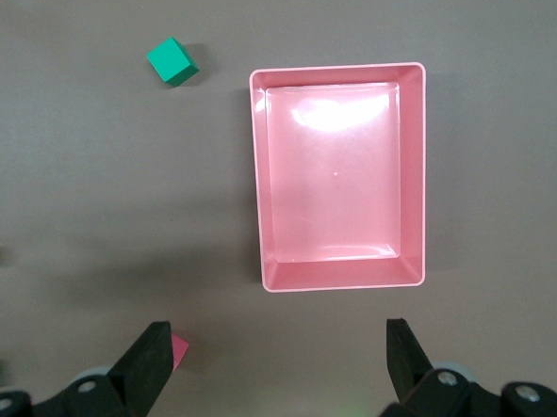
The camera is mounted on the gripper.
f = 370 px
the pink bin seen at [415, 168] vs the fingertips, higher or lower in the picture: higher
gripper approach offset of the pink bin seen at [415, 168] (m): 0.397
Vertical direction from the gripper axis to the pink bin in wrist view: up
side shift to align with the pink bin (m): 0.184 to the right
